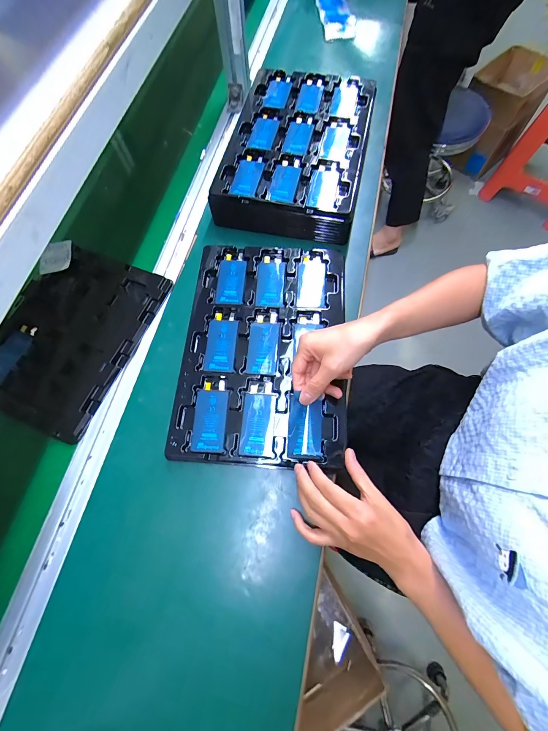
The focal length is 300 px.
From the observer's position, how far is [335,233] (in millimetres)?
483

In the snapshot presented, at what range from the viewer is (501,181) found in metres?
1.267

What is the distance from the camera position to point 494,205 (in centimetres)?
129.4

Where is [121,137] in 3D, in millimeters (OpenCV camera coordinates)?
(-378, -567, 751)

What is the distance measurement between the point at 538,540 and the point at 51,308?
646 millimetres

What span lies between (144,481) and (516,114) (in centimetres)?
183.0

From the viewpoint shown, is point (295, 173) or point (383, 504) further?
point (295, 173)

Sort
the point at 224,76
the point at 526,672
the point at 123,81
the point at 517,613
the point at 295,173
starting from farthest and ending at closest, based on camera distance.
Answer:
the point at 224,76 → the point at 295,173 → the point at 123,81 → the point at 517,613 → the point at 526,672

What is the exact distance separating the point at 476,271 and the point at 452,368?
22.5 cm

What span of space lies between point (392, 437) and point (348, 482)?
0.137 metres

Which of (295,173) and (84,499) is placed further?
(295,173)

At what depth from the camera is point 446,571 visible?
0.975 feet

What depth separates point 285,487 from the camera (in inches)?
15.04

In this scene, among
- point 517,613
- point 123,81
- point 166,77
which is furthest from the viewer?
point 166,77

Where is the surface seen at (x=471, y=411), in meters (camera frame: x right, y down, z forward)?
(0.251, 0.059, 0.384)

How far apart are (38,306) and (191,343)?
0.260m

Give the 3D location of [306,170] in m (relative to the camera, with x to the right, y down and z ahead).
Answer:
(0.052, -0.310, 0.480)

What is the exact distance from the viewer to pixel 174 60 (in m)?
0.663

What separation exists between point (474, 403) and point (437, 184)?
1.453m

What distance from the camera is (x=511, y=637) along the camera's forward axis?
22.7 cm

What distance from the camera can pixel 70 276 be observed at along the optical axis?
0.487 metres

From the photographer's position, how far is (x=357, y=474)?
362 mm

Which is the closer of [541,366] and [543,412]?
[543,412]
